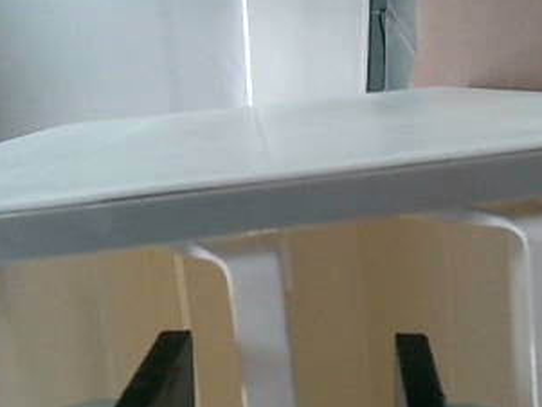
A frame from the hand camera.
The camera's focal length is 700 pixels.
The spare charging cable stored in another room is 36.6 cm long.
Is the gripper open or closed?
The gripper is open, with its two dark fingers apart.
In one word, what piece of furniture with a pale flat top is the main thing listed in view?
Table
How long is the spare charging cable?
The spare charging cable is 36.6 cm long.
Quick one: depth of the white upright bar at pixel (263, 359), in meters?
That's 0.161m.
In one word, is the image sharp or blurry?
Blurry
